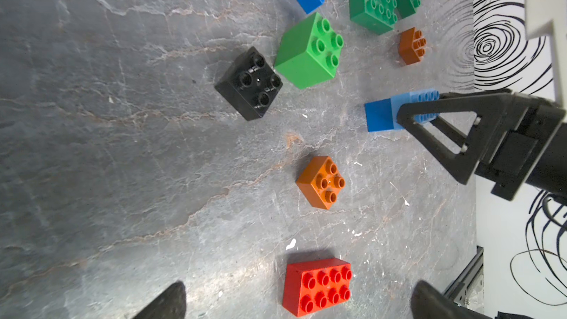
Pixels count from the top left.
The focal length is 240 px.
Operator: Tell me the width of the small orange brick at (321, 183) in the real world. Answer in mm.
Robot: About 35 mm, judging by the image.
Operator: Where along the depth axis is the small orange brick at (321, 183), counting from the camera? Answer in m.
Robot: 0.190 m from the camera.
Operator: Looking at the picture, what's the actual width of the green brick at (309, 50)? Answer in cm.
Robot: roughly 5.1 cm
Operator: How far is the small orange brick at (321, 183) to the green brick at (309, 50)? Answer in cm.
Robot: I get 9.3 cm.
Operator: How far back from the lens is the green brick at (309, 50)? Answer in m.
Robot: Close to 0.161 m.
